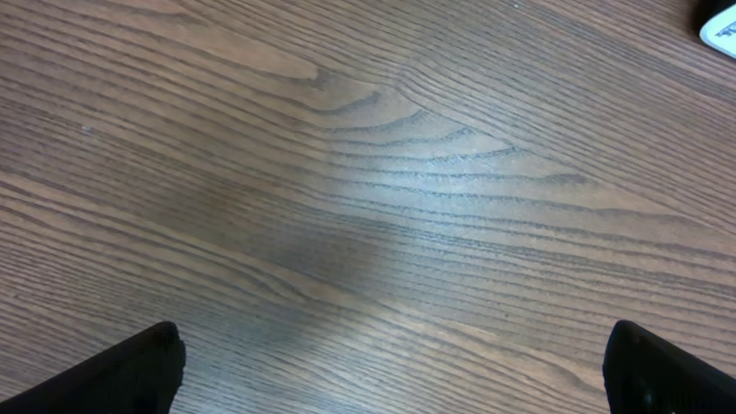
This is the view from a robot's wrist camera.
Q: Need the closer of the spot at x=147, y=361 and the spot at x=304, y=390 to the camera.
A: the spot at x=147, y=361
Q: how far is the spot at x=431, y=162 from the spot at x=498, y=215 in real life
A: 5.6 centimetres
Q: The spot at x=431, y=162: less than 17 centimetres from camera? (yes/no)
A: no
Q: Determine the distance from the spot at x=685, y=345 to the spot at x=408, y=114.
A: 25.1 centimetres
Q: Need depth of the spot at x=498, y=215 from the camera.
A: 25.0 centimetres
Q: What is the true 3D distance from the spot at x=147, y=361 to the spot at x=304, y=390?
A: 18.0 centimetres
